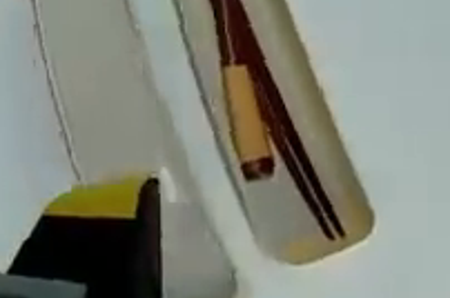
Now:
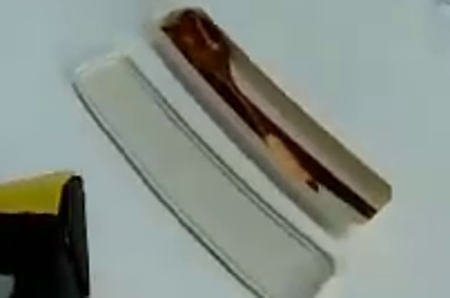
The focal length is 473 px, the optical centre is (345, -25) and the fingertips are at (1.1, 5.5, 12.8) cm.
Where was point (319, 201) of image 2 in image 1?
[262, 194]
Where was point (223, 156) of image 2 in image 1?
[163, 73]
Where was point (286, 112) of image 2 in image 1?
[280, 33]
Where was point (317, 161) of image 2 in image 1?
[293, 127]
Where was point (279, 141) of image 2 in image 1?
[249, 77]
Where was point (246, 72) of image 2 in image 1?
out of view
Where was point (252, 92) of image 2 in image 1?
out of view
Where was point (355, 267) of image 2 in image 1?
out of view
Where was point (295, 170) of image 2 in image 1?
[250, 131]
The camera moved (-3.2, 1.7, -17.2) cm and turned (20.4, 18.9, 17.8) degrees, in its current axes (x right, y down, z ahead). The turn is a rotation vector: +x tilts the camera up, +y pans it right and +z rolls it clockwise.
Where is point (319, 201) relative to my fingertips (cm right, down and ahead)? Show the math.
In image 1: (262, 194)
Lens distortion: noticeable, but triangulation still works here
With the camera's turn undone = (262, 194) rotated by (-20.4, -18.9, -17.8) degrees = (171, 553)
Shift in y = 553 - 201 = 352 px
Pixels from centre = 553 - (-25) = 578 px
Depth = (focal length × move down - pixels from centre × move ahead) / shift = (473 × 1.7 - 578 × (-17.2)) / 352 = (804.1 - (-9941.6)) / 352 = 10745.7 / 352 = 30.5 cm
Right of the camera ≈ -1.8 cm
Down from the camera ≈ 15.9 cm
Offset = (right, down, depth) - fingertips = (-1.8, 15.9, 30.5) - (1.1, 5.5, 12.8) = (-2.9, 10.4, 17.7) cm
Would the fingertips close on that exact spot? no
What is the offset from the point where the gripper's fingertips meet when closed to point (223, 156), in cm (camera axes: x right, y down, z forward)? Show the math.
In image 1: (163, 73)
Lens distortion: noticeable, but triangulation still works here
With the camera's turn undone = (163, 73) rotated by (-20.4, -18.9, -17.8) degrees = (-22, 432)
Shift in y = 432 - 156 = 276 px
Pixels from centre = 432 - (-25) = 457 px
Depth = (focal length × move down - pixels from centre × move ahead) / shift = (473 × 1.7 - 457 × (-17.2)) / 276 = (804.1 - (-7860.4)) / 276 = 8664.5 / 276 = 31.4 cm
Right of the camera ≈ -8.7 cm
Down from the camera ≈ 13.0 cm
Offset = (right, down, depth) - fingertips = (-8.7, 13.0, 31.4) - (1.1, 5.5, 12.8) = (-9.8, 7.5, 18.6) cm
Would the fingertips close on that exact spot? no
